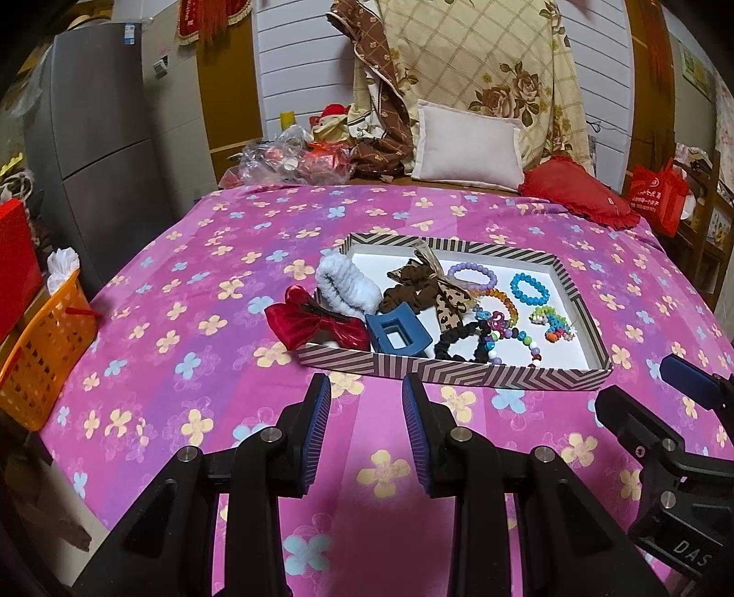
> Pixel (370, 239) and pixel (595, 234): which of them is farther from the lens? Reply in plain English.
Depth comparison of pixel (370, 239) and pixel (595, 234): the farther is pixel (595, 234).
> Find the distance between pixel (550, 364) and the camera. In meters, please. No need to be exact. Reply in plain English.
The photo places pixel (550, 364) at a depth of 0.26 meters.
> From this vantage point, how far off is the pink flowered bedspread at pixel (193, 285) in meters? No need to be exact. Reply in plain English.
The distance between the lens and the pink flowered bedspread at pixel (193, 285) is 0.41 meters.
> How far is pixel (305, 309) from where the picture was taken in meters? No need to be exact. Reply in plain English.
The range from the camera to pixel (305, 309) is 0.27 meters.
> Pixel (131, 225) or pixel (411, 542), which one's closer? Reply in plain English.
Of pixel (411, 542) and pixel (131, 225), the shallower in depth is pixel (411, 542).
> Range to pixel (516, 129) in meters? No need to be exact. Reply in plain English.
Along the camera's viewing axis, pixel (516, 129) is 0.84 meters out.
